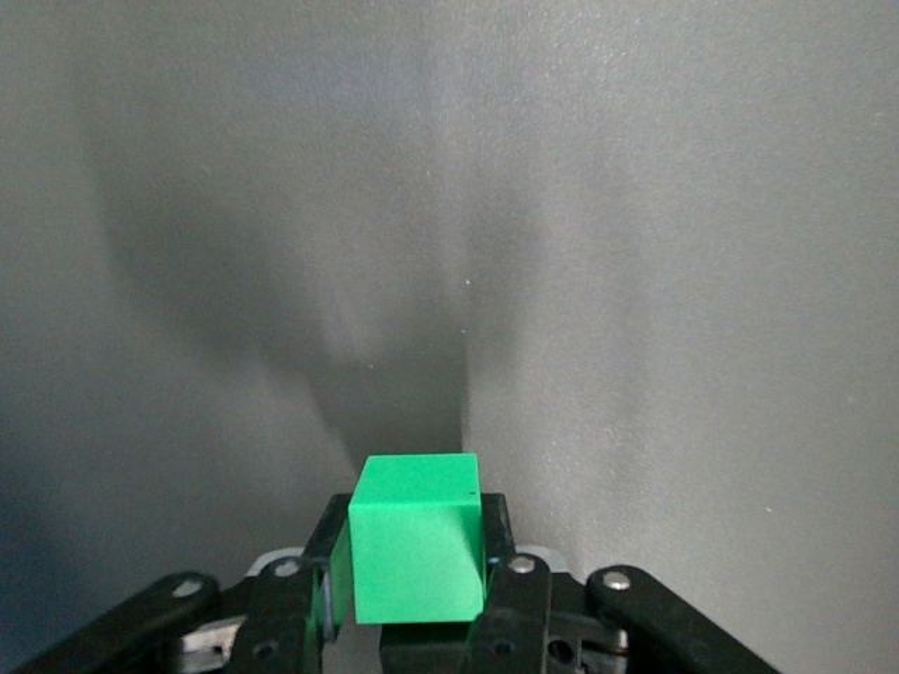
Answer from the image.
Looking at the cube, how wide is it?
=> 33 mm
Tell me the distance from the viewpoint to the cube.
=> 136 mm
